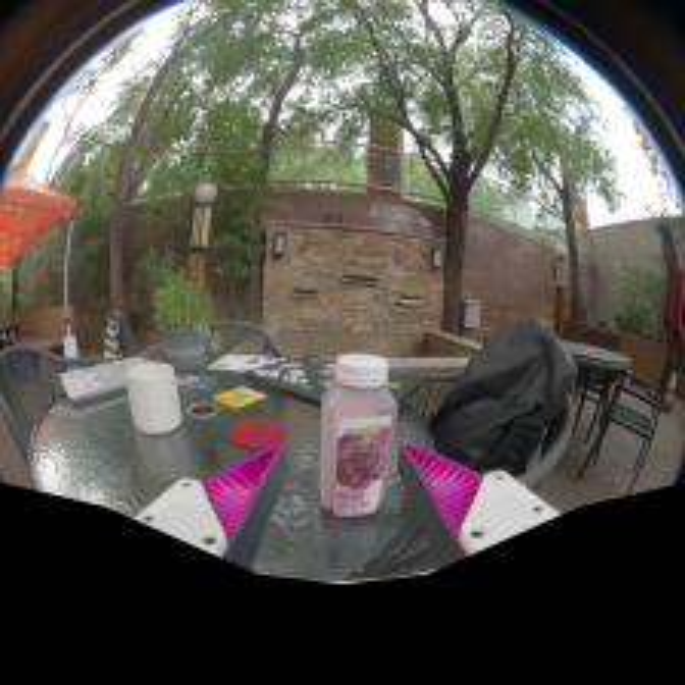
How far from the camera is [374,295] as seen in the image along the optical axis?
11.384 ft

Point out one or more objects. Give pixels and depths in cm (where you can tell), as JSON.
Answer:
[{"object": "glass patio table", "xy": [123, 460]}, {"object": "stone fireplace", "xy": [347, 276], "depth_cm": 335.6}, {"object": "clear plastic bottle", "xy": [359, 435]}, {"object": "dark bag", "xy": [506, 399], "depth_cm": 46.4}, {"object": "white cup", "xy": [154, 396], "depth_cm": 31.4}, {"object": "yellow block", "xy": [240, 402], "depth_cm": 48.8}]

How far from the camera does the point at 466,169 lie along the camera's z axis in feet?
9.668

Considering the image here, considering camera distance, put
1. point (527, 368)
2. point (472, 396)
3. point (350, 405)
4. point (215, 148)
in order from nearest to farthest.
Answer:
point (350, 405)
point (527, 368)
point (472, 396)
point (215, 148)

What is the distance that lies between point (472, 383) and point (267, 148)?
3.661 meters

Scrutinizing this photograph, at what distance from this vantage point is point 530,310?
3858mm

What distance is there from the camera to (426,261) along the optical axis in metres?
3.535

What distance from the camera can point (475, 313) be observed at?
11.916 feet

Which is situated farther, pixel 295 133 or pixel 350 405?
pixel 295 133

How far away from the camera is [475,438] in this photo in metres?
0.439

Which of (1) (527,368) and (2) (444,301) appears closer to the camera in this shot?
(1) (527,368)

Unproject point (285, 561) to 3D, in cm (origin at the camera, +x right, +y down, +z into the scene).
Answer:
(-4.8, 18.2, 15.8)

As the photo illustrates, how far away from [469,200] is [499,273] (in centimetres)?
124.6

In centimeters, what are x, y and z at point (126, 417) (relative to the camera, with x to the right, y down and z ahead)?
(-39.4, 13.9, 34.4)

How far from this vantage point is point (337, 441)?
7.92 inches

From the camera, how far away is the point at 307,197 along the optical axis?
3133mm

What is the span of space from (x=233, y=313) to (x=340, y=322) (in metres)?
1.356

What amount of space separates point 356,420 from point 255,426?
263mm
